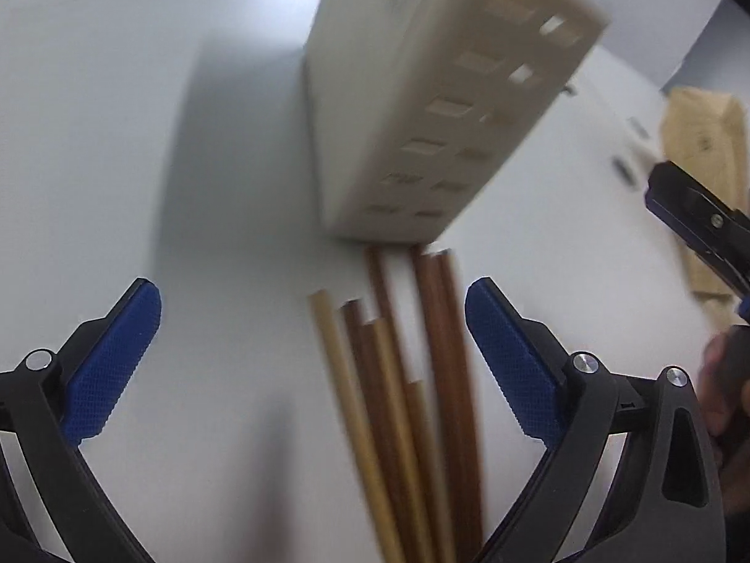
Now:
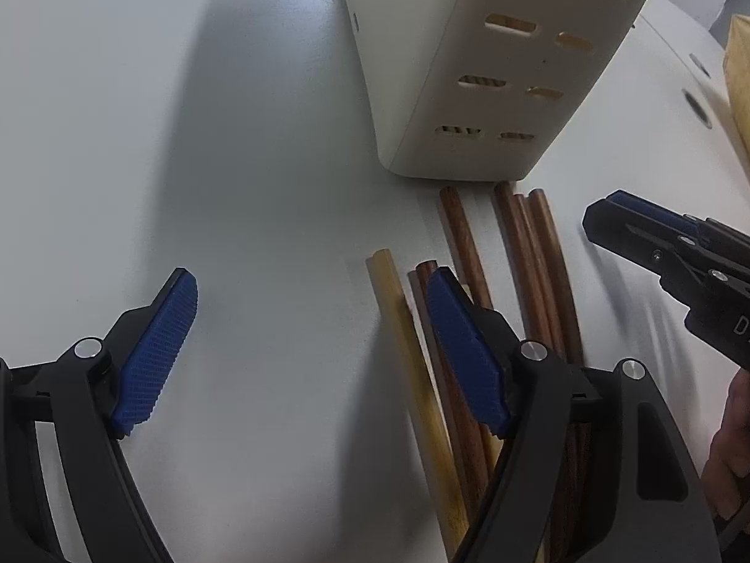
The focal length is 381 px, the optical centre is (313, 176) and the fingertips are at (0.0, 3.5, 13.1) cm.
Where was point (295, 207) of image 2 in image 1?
[257, 254]
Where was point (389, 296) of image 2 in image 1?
[325, 328]
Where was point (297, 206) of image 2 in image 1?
[258, 253]
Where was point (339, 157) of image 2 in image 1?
[291, 217]
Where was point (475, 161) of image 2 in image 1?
[391, 230]
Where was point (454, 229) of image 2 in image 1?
[375, 278]
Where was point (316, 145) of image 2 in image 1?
[275, 206]
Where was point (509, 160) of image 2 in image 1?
[422, 229]
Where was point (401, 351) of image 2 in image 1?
[335, 376]
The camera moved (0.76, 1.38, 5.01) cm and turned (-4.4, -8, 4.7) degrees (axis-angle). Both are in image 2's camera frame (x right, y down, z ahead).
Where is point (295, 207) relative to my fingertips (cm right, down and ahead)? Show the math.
Match in image 1: (257, 254)
Lens distortion: small
With the camera's turn undone = (257, 254) rotated by (4.4, 8, -4.7) degrees = (316, 225)
Shift in x = 316 - 295 = 21 px
Pixels from centre = 316 - 313 = 3 px
Depth = (focal length * move right - pixels from centre * move ahead) / shift = (381 * 0.76 - 3 * 5.01) / 21 = (289.56 - 15.03) / 21 = 274.53 / 21 = 13.1 cm
Right of the camera = (x - centre x) * depth / focal length = (295 - 313) * 13.1 / 381 = -0.6 cm
Down from the camera = (y - centre y) * depth / focal length = (207 - 176) * 13.1 / 381 = 1.1 cm
From the fingertips = (right, down, depth) - fingertips = (-0.6, 1.1, 13.1) - (0.0, 3.5, 13.1) = (-0.6, -2.4, 0.0) cm
Between the fingers? no
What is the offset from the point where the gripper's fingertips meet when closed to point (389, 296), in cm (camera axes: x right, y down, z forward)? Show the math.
Match in image 1: (325, 328)
Lens distortion: small
With the camera's turn undone = (325, 328) rotated by (4.4, 8, -4.7) degrees = (389, 294)
Shift in y = 294 - 296 = -2 px, too small to triangulate
Estimated depth: about 12.0 cm
Right of the camera: about 2.5 cm
Down from the camera: about 3.9 cm
From the fingertips = (right, down, depth) - fingertips = (2.5, 3.9, 12.0) - (0.0, 3.5, 13.1) = (2.5, 0.4, -1.1) cm
Between the fingers? maybe
